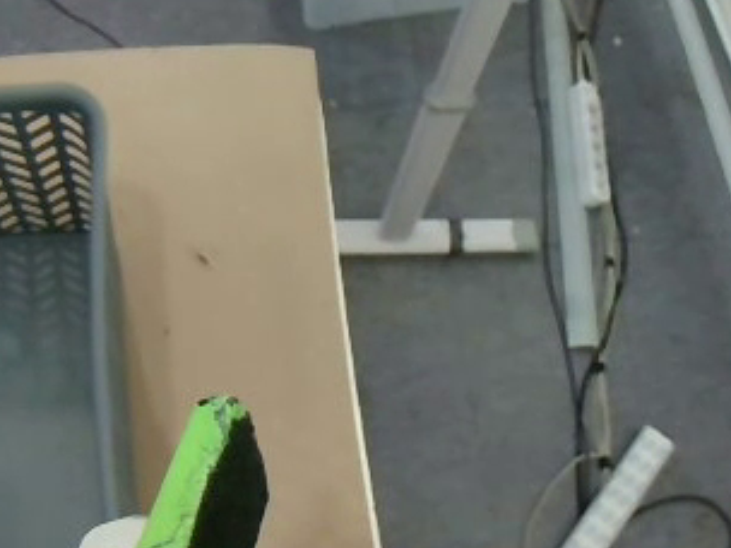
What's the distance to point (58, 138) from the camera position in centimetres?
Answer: 39
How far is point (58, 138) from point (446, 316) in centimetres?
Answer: 112
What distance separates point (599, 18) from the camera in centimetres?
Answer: 178
